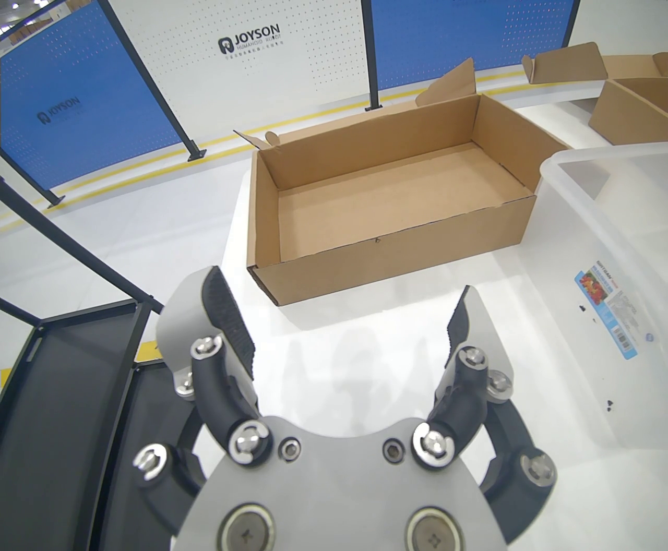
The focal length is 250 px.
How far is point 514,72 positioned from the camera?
1.54m

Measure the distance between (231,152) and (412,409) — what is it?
1795mm

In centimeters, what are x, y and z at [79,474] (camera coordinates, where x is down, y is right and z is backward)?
(34.4, -43.1, -38.4)

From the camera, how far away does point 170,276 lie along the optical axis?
3.509 feet

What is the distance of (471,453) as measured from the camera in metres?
0.16

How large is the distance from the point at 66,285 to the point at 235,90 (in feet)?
4.67

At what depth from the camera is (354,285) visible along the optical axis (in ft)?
0.83

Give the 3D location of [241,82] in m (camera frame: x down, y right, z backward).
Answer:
(-1.161, -0.516, -1.455)

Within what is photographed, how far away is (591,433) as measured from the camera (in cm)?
15.1

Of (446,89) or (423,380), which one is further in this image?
(446,89)

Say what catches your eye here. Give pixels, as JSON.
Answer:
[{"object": "bin", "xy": [600, 207]}]

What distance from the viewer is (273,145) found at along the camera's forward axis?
0.34 metres

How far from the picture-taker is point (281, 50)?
138.0 cm

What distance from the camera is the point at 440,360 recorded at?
20.2cm

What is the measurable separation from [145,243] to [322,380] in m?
1.40

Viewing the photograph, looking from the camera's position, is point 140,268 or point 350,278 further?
point 140,268

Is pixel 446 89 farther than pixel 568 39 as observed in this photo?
No

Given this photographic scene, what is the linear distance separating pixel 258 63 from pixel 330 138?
155.8cm
